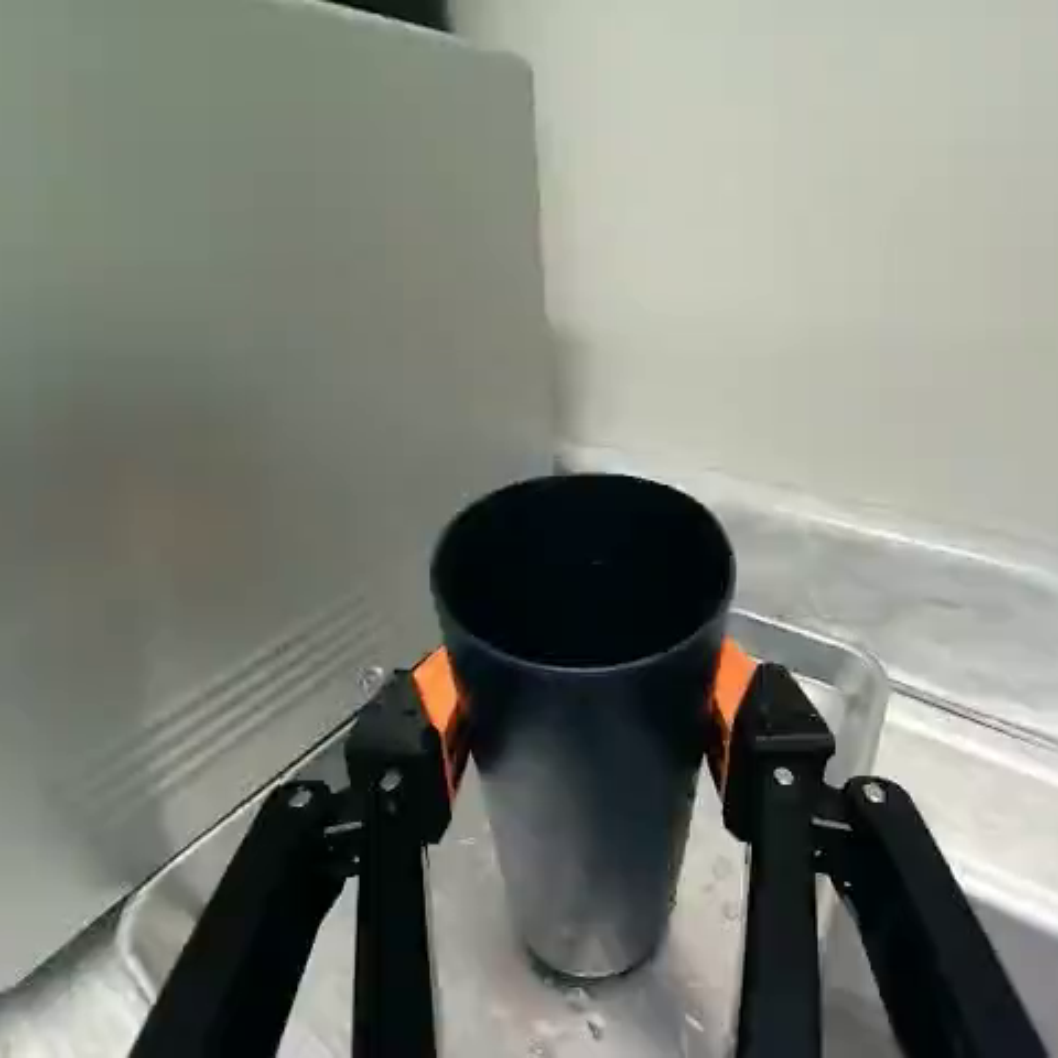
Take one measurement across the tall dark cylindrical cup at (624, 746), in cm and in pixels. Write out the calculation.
Real size ≈ 15.3 cm
Edge pixels: (558, 477), (667, 921)
Size in the image = sqrt((667 - 558)^2 + (921 - 477)^2) = 457 px
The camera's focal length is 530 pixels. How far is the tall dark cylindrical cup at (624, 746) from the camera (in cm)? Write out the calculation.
Depth = focal length * real size / size in the image = 530 * 15.3 / 457 = 17.7 cm
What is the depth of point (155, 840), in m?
0.210
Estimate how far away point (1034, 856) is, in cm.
24.1
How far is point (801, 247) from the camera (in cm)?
29.2
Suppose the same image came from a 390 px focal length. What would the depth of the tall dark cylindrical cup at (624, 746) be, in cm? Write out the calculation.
Depth = focal length * real size / size in the image = 390 * 15.3 / 457 = 13.1 cm
